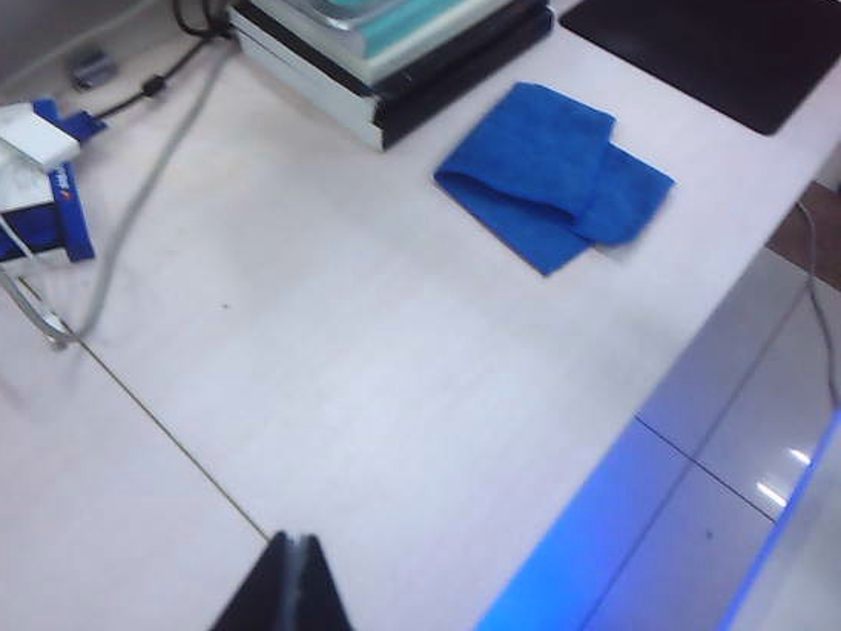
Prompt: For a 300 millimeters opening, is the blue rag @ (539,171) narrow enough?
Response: Yep

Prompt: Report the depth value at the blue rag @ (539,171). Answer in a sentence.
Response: Seen from the camera, the blue rag @ (539,171) lies at a depth of 665 millimeters.

